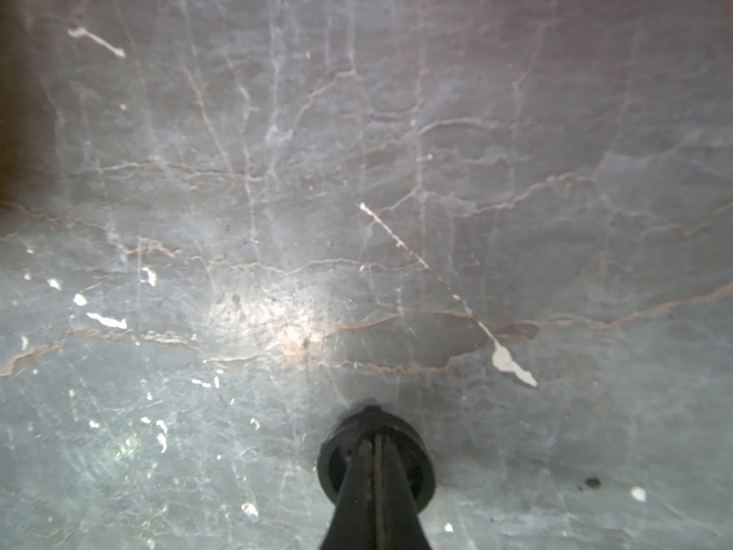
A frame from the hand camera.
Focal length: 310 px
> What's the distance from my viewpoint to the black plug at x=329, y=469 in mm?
98 mm
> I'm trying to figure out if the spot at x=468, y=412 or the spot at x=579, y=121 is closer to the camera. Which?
the spot at x=579, y=121
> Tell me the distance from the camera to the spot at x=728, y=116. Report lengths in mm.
64 mm
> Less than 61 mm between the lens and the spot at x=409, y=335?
no
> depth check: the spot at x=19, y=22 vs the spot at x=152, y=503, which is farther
the spot at x=152, y=503
